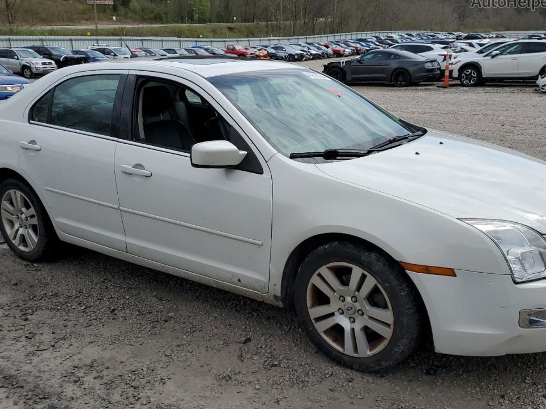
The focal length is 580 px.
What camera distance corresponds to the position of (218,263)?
3.53 meters

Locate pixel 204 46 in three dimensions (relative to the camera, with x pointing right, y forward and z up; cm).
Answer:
(-637, 5511, 1466)

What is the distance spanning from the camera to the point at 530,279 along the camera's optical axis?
8.81 ft

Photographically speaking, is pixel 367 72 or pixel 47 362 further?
pixel 367 72

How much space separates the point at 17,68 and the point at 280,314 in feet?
91.2

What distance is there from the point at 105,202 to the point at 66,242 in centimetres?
86

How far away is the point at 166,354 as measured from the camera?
11.2ft

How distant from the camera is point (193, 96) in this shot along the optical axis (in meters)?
4.00

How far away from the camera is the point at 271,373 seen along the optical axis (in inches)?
126

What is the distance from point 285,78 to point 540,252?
2105 millimetres

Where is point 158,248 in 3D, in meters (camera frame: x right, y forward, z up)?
(-0.75, 3.82, -0.28)

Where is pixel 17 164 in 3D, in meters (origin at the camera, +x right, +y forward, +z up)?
(-1.94, 4.54, 0.30)

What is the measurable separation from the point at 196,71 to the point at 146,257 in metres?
1.27

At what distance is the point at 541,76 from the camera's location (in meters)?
17.8

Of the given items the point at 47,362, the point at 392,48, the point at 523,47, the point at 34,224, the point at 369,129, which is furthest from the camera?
the point at 392,48

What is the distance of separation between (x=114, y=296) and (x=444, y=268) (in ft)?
8.15

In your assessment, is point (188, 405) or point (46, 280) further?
point (46, 280)

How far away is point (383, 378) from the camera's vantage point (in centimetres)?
309

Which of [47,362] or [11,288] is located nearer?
[47,362]

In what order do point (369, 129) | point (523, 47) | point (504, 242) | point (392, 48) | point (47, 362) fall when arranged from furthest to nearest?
point (392, 48)
point (523, 47)
point (369, 129)
point (47, 362)
point (504, 242)

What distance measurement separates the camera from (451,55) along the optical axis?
78.6ft

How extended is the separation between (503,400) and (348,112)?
2124mm

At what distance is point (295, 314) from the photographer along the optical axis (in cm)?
381
